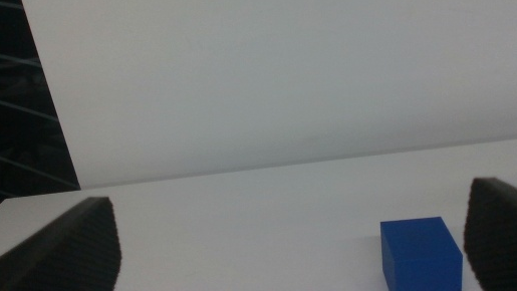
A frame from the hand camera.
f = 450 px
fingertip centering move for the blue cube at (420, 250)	right: 10.4 cm, then down: 14.9 cm
